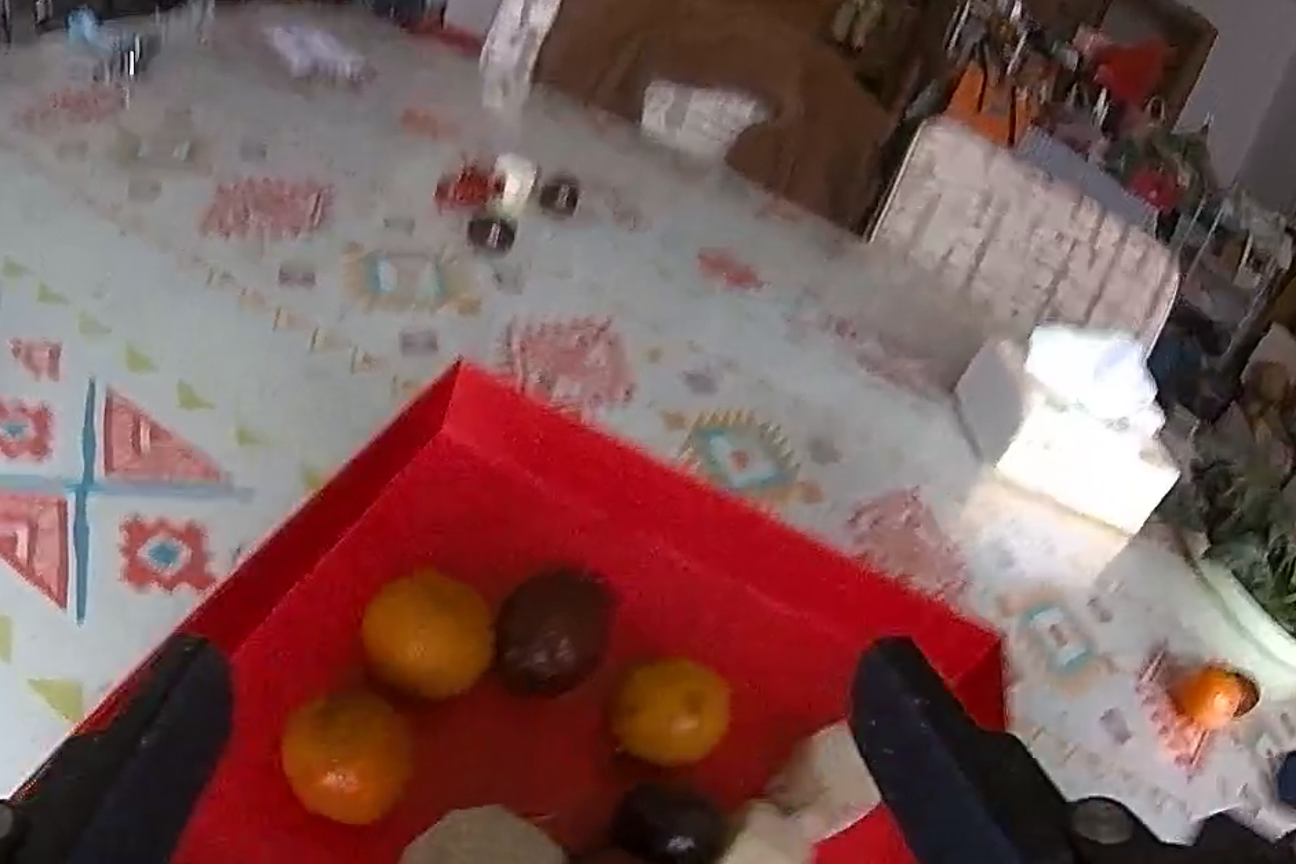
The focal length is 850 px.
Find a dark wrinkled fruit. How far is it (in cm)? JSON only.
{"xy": [550, 633], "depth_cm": 23.2}
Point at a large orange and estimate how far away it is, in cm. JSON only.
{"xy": [428, 633], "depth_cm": 21.5}
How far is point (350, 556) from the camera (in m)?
0.263
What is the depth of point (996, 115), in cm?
235.1
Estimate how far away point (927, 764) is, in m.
0.084
